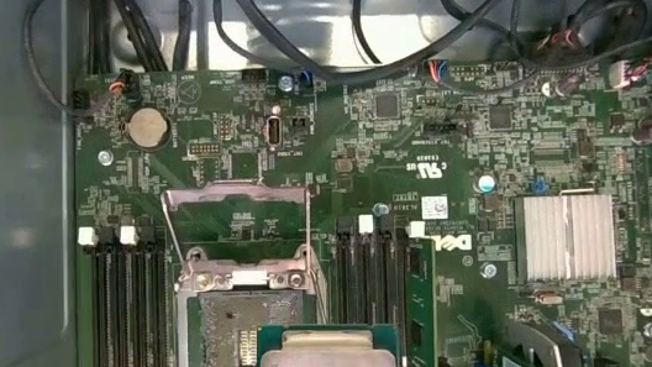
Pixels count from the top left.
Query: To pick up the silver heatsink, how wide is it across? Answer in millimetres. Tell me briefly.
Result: Looks like 46 millimeters.
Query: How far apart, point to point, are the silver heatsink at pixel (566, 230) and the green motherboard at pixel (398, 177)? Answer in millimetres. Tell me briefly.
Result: About 86 millimeters, straight-line.
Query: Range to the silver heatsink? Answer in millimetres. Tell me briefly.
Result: Estimated at 240 millimeters.
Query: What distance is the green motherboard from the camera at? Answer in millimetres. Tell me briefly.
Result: It's 251 millimeters away.
